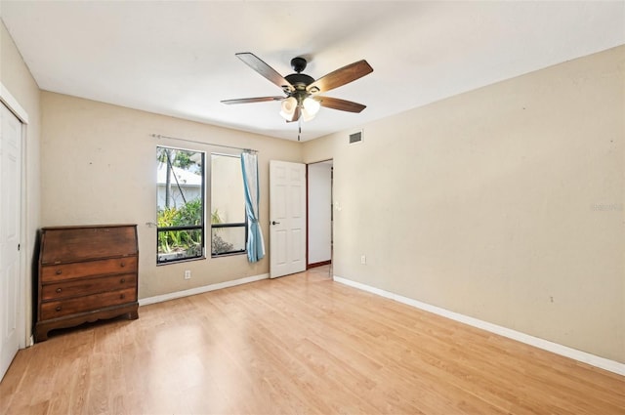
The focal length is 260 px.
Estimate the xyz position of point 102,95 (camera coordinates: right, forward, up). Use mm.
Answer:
(-2355, 2889, 1256)

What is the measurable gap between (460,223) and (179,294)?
3.75 meters

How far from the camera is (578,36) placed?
6.18ft

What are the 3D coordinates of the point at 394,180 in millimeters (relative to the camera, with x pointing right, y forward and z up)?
(1117, 3537, 375)

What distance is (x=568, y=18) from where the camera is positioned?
170 cm

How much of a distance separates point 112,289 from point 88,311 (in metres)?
0.27

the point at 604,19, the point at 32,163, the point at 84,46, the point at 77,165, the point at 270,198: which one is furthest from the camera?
the point at 270,198

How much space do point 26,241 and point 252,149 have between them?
2.91 meters

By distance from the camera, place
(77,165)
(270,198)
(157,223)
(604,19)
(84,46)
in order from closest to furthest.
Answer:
(604,19) → (84,46) → (77,165) → (157,223) → (270,198)

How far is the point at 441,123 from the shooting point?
3.03 meters

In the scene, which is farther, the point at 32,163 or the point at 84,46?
the point at 32,163

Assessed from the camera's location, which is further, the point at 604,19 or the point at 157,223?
the point at 157,223

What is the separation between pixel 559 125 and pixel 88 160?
15.8 ft

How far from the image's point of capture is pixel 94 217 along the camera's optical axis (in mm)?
3035

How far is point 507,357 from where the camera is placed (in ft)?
7.16

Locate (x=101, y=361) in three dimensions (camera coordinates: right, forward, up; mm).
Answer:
(-1748, 2135, -1276)

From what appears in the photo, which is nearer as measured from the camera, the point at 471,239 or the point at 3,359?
the point at 3,359

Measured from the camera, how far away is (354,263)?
412 centimetres

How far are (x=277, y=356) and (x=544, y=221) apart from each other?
2658 mm

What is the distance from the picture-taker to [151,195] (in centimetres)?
342

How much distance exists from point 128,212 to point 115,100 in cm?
134

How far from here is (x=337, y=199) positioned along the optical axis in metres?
4.40

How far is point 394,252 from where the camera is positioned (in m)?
3.55
